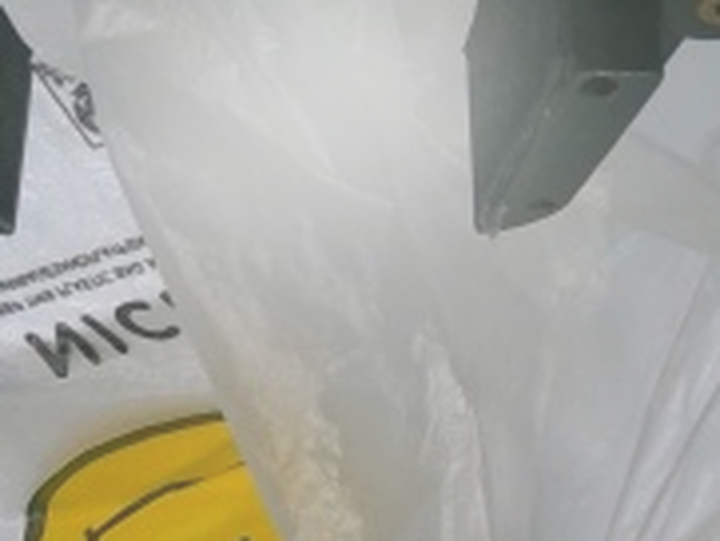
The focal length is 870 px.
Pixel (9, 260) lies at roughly 20.0 cm from the camera.
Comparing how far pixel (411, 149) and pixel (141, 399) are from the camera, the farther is pixel (141, 399).
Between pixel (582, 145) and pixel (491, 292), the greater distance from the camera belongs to pixel (491, 292).
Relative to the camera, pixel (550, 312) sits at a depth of 19.9 cm.
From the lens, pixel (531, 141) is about 8.2 cm away.
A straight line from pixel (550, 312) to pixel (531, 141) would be 12.2 cm long.
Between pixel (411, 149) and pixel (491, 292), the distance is 4.0 cm.
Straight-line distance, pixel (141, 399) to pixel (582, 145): 17.2 cm.
